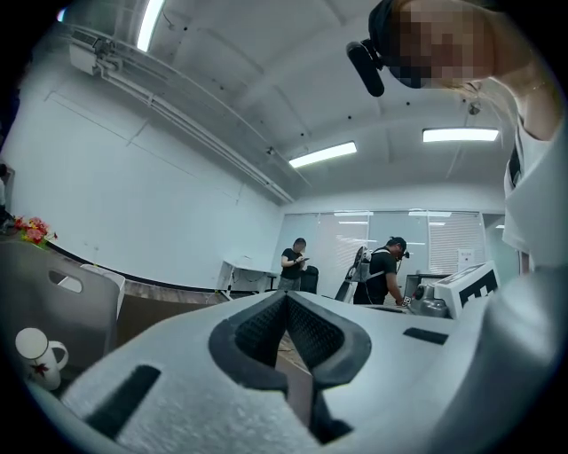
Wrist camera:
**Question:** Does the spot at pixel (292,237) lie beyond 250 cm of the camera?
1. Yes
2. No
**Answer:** 1.

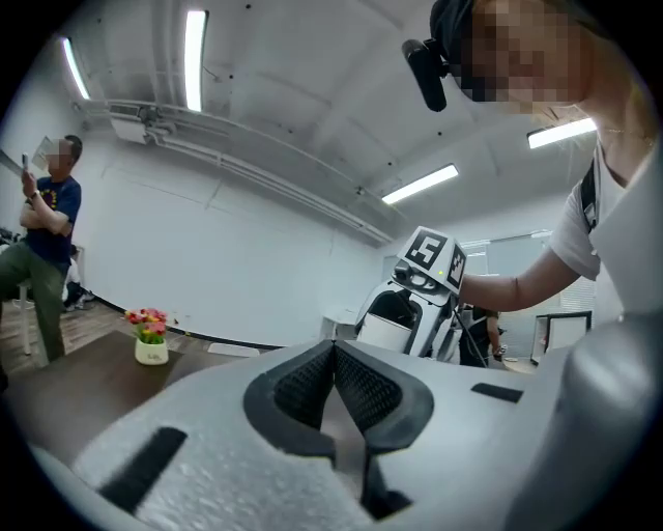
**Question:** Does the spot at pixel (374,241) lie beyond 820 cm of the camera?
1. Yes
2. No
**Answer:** 2.

